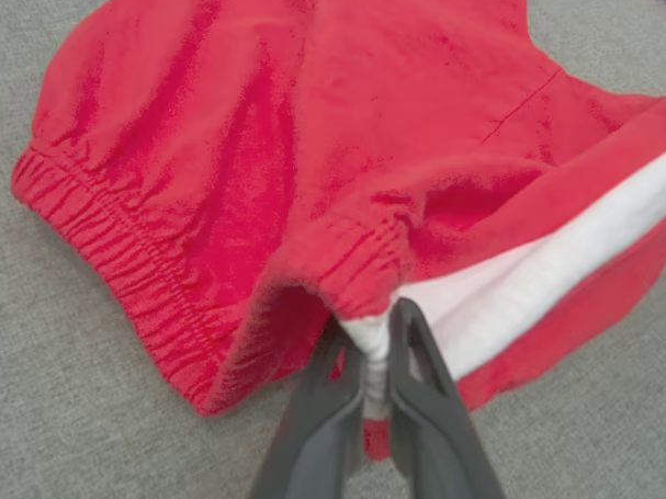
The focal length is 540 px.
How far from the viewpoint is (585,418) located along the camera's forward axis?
0.614 feet

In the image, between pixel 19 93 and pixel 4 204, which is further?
pixel 19 93

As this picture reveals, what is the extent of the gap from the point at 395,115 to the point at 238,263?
10.5cm

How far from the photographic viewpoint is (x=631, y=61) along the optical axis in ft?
1.06

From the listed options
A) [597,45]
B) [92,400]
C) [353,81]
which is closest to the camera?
[92,400]

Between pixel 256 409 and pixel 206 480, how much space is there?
0.02 m

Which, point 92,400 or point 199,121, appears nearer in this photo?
point 92,400

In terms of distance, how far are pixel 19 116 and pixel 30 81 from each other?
0.02 metres

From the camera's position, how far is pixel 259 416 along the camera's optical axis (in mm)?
158

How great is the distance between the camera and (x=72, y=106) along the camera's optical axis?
0.617 ft

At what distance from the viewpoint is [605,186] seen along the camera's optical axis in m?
0.14

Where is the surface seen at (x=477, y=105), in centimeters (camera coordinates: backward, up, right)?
(-26.0, 7.0, 7.1)

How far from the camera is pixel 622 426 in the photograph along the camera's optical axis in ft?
0.62

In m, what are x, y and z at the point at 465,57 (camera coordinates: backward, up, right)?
(-0.277, 0.098, 0.068)

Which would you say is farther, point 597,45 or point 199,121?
point 597,45

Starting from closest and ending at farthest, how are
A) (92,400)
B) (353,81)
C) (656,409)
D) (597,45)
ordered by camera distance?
(92,400) → (656,409) → (353,81) → (597,45)

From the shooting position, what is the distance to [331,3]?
26.1cm

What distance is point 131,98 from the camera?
0.20 m

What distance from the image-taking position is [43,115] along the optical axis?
18.3 centimetres

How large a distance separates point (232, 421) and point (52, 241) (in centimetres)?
8.1

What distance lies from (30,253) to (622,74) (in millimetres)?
317

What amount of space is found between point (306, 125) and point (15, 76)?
109 millimetres

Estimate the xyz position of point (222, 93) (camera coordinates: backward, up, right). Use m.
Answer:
(-0.215, 0.060, -0.042)
